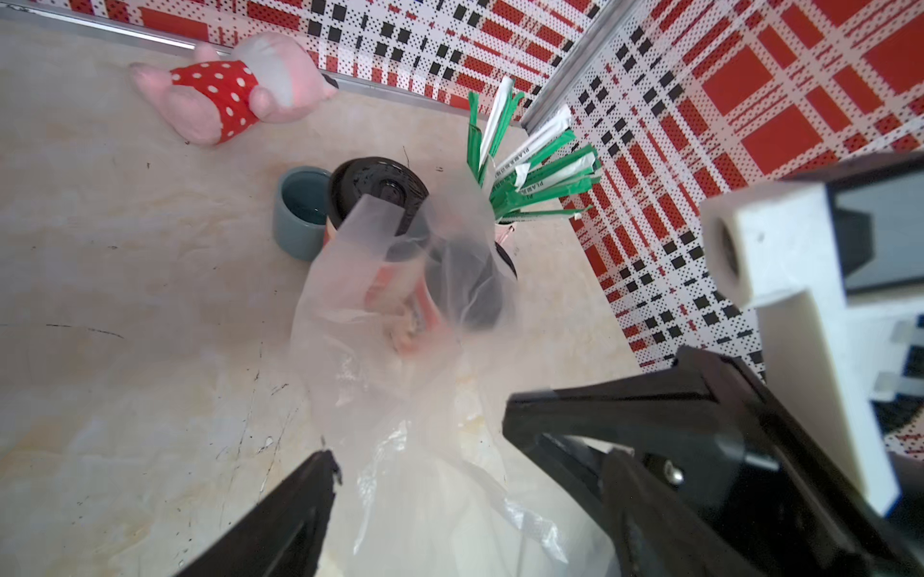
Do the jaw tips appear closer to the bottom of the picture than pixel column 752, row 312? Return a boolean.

True.

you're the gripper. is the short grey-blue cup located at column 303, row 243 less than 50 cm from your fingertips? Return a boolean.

True

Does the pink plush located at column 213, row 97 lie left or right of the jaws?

Left.

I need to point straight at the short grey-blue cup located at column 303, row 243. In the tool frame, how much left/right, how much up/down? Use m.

Left by 0.175 m; down by 0.031 m.

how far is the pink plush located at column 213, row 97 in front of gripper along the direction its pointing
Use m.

0.320 m.

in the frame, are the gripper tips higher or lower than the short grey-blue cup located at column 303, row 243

Lower.

